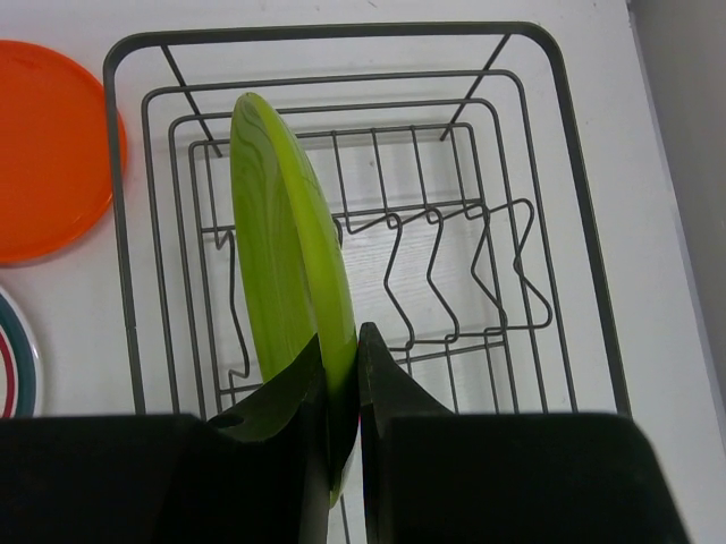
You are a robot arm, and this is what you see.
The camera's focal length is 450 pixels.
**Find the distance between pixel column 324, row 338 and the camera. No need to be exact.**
11 centimeters.

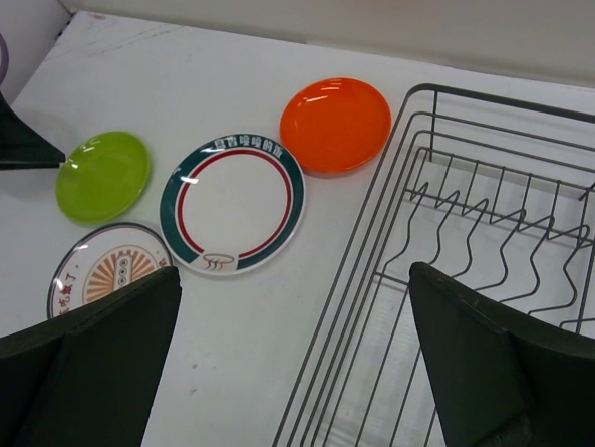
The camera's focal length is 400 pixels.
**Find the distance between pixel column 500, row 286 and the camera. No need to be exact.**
43 centimeters.

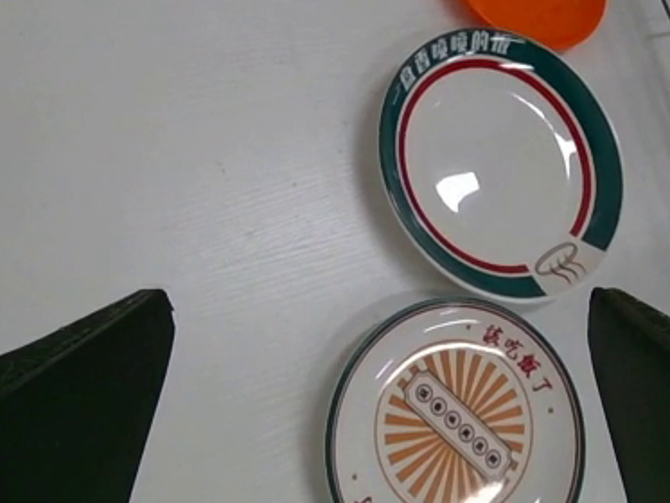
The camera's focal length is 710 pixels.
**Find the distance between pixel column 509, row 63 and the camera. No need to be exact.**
50 centimeters.

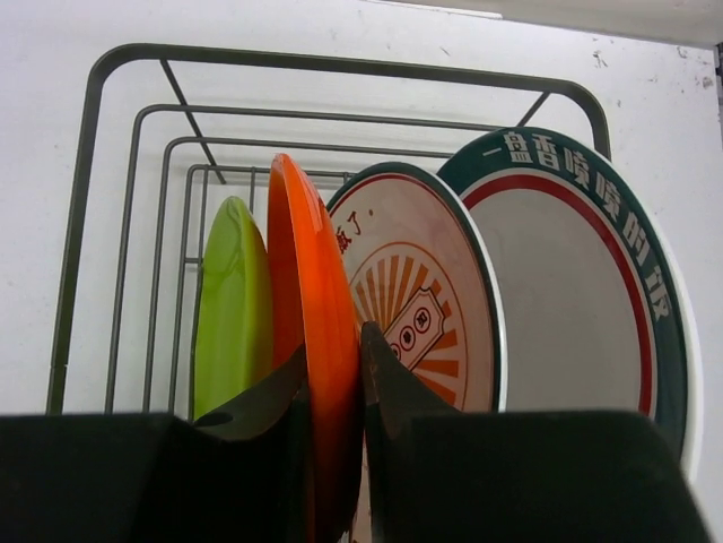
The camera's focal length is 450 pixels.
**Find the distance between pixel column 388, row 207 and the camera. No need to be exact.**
21 centimeters.

